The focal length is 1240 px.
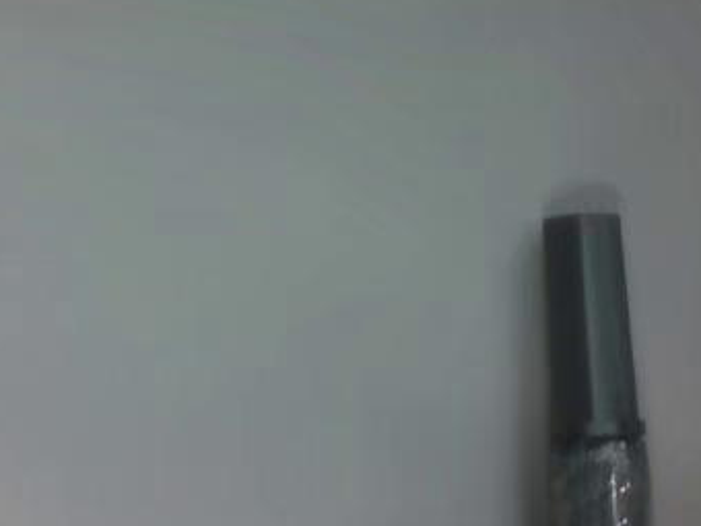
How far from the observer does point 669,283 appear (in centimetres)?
19.5

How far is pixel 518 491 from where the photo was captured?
0.620 ft

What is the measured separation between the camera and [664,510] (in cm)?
19.1

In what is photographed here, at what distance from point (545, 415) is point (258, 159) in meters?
0.06

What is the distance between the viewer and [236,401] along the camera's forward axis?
0.18m

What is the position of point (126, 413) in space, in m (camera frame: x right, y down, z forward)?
(-0.032, 0.022, 0.181)

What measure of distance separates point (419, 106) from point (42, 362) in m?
0.07

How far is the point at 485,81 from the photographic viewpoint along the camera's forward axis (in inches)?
7.68

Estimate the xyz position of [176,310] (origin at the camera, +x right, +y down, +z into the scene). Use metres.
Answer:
(-0.026, 0.007, 0.184)

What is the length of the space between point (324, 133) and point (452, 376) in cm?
4.2

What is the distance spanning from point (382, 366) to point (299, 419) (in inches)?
0.58

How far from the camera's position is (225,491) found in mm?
182

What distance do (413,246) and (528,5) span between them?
4.3 cm

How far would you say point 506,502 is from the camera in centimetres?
18.8

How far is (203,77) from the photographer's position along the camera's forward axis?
0.618 ft

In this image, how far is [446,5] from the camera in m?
0.20

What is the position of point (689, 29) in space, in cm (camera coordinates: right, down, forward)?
(5.4, -3.7, 20.1)

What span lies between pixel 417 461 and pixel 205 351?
3.5cm
